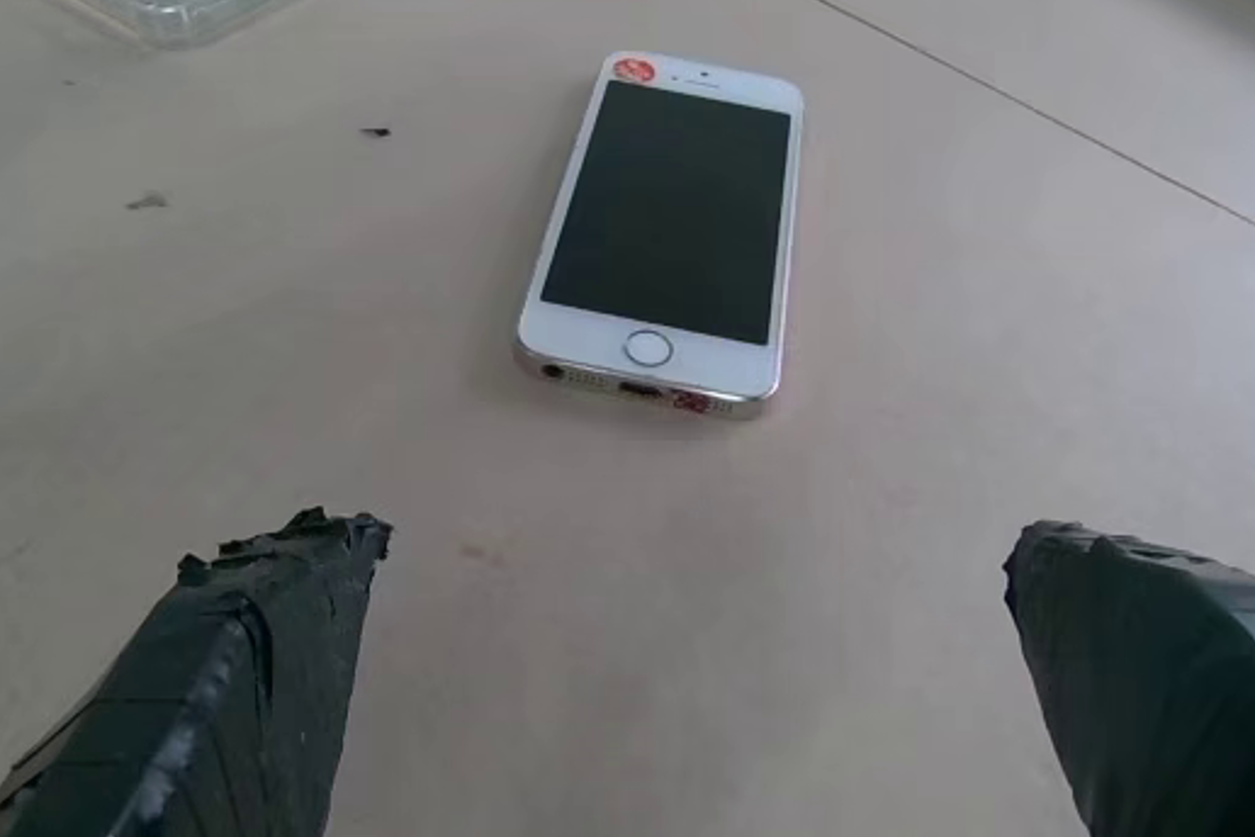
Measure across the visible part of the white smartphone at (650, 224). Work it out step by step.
Real size ≈ 5.4 cm
Opposite edges: (556, 203), (788, 255)
Apparent size = √((788 - 556)² + (255 - 203)²) = 238 px
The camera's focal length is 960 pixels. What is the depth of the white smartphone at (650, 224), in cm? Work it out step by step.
Depth = focal length × real size / apparent size = 960 × 5.4 / 238 = 21.8 cm
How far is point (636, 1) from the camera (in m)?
0.280
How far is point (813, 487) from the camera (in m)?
0.183
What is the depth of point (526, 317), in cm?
19.6
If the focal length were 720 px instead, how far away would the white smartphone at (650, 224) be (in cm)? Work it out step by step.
Depth = focal length × real size / apparent size = 720 × 5.4 / 238 = 16.3 cm
